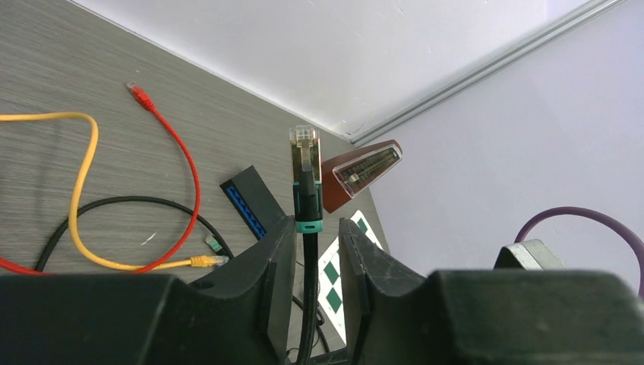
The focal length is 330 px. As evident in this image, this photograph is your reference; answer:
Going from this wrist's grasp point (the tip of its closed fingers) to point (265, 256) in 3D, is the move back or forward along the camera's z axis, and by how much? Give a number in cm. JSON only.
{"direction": "back", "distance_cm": 5.4}

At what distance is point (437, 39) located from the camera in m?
0.736

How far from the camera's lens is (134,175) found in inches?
16.02

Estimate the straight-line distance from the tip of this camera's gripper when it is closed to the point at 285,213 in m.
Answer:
0.478

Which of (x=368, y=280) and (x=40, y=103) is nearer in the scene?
(x=368, y=280)

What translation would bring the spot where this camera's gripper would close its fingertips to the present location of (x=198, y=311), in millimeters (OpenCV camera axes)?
(-13, -1, -106)

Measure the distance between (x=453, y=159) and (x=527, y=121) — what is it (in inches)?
7.76

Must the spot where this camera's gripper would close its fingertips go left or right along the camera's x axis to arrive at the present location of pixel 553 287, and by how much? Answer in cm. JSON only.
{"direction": "right", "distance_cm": 2.7}

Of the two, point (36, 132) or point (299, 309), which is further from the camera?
point (299, 309)

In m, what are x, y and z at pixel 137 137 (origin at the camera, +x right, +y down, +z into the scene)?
(-0.245, -0.061, 0.432)

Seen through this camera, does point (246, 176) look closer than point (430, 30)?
Yes

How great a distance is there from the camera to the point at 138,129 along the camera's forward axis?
0.440 m

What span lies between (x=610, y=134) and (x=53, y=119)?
1.001 metres

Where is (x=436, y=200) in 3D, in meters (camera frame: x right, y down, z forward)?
(0.317, 0.047, 0.907)

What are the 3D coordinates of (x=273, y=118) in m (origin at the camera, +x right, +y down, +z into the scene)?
(-0.108, -0.143, 0.724)

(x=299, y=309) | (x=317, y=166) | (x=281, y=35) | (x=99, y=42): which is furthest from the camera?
(x=281, y=35)

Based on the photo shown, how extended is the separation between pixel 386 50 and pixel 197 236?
1.825 ft

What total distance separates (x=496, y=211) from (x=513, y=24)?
1.469ft

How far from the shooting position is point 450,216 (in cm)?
87.9

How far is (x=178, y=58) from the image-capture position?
1.840 ft

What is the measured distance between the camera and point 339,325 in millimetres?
601

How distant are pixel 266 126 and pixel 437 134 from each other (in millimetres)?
508

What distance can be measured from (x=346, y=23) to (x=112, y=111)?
43.4 cm

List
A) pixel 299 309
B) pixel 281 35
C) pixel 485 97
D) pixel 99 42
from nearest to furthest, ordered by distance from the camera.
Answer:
pixel 99 42
pixel 299 309
pixel 281 35
pixel 485 97

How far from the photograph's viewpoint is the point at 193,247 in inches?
16.93

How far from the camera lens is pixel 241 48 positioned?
610mm

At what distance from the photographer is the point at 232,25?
1.839ft
